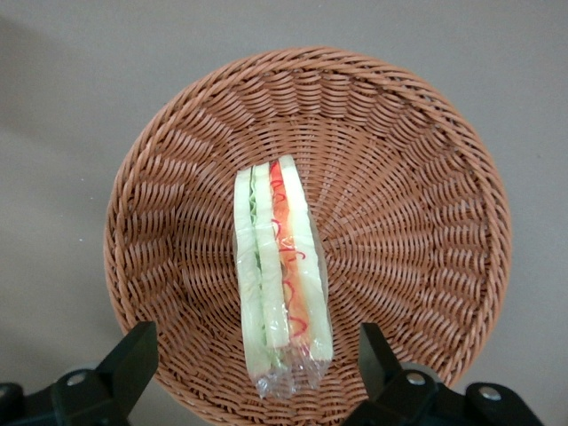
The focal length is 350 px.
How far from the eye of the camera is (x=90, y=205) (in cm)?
29.8

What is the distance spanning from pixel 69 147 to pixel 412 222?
29.6 centimetres

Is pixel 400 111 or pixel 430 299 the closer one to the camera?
pixel 400 111

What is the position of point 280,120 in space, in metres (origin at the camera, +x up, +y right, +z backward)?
(0.079, -0.005, -0.278)

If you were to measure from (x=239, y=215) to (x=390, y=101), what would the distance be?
5.21 inches

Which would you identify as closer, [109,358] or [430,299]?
[109,358]

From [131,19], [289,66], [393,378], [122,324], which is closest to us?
[393,378]

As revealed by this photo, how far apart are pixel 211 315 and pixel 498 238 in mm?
232

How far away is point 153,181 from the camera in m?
0.255

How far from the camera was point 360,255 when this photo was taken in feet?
0.940

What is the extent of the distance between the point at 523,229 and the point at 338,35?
232 millimetres

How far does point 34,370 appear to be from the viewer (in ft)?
1.035

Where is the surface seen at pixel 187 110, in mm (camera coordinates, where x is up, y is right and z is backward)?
(73, -67, -233)

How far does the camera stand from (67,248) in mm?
302

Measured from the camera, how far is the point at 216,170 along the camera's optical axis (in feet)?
0.923

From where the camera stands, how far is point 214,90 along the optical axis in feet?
0.758

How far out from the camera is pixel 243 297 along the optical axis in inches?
7.77

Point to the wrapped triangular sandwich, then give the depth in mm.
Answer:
(280, 276), 200 mm
